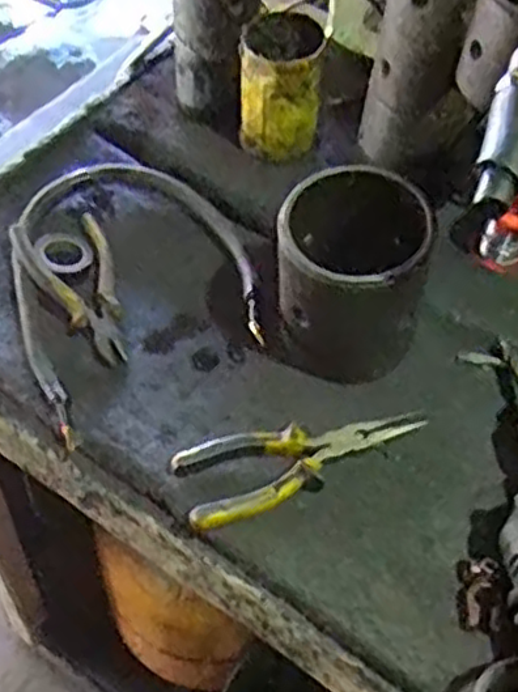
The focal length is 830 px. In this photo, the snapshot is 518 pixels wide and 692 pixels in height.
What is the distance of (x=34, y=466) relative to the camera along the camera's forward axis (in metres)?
0.676

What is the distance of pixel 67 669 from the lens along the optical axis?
119.4cm

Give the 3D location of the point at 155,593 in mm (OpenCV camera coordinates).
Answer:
(-117, 277, 909)

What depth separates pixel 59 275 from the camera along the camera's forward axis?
2.344 ft

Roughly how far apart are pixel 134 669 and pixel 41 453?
66.5 centimetres

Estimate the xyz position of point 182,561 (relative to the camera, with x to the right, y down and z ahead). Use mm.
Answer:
(-59, 166, 625)

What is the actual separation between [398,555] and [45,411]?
0.291m

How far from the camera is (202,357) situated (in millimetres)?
692

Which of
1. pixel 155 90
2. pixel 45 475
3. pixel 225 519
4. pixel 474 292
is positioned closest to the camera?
pixel 225 519

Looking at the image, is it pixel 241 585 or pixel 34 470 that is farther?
pixel 34 470

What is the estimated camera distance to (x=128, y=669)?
1193 mm

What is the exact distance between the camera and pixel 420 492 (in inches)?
24.28

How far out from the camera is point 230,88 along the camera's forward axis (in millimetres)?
774

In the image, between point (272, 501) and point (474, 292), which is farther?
point (474, 292)

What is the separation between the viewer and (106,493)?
2.058 ft

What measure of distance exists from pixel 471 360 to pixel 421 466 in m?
0.100

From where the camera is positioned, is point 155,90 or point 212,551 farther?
point 155,90

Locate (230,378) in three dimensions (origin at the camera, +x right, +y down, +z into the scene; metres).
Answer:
(-0.023, 0.028, 0.681)

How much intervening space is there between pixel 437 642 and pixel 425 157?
0.399 meters

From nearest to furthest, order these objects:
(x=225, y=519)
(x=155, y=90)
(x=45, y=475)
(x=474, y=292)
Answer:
1. (x=225, y=519)
2. (x=45, y=475)
3. (x=474, y=292)
4. (x=155, y=90)

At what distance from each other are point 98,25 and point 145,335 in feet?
6.662

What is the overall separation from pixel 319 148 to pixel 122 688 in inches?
33.09

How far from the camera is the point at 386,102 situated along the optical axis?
72.2 cm
